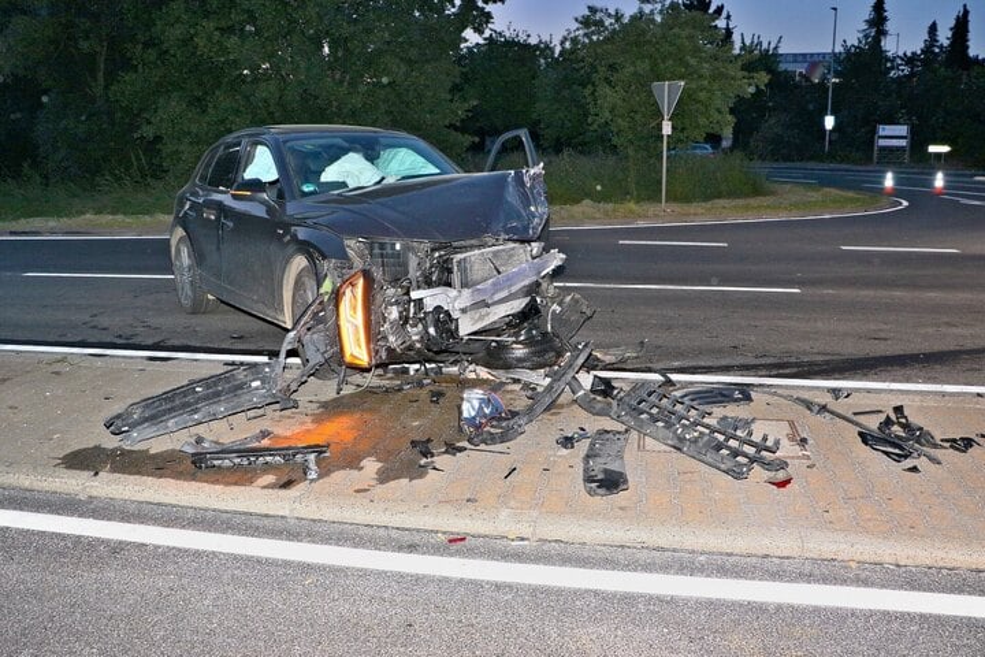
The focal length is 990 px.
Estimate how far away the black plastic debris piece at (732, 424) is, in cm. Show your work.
Endpoints: (716, 422), (753, 426)
Physical size ≈ 21.7 cm
Size in pixels = √((753 - 716)² + (426 - 422)²) = 37 px
Distance = focal length × physical size / size in pixels = 990 × 21.7 / 37 = 580.6 cm
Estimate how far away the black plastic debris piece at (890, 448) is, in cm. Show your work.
Endpoints: (857, 432), (912, 459)
Physical size ≈ 34.2 cm
Size in pixels = √((912 - 857)² + (459 - 432)²) = 61 px
Distance = focal length × physical size / size in pixels = 990 × 34.2 / 61 = 555.0 cm
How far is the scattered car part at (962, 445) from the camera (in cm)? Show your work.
Endpoints: (940, 444), (984, 444)
Physical size ≈ 25.4 cm
Size in pixels = 984 - 940 = 44 px
Distance = focal length × physical size / size in pixels = 990 × 25.4 / 44 = 571.5 cm
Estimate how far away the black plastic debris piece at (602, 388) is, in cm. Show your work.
Endpoints: (590, 385), (617, 393)
Physical size ≈ 18.9 cm
Size in pixels = √((617 - 590)² + (393 - 385)²) = 28 px
Distance = focal length × physical size / size in pixels = 990 × 18.9 / 28 = 668.2 cm
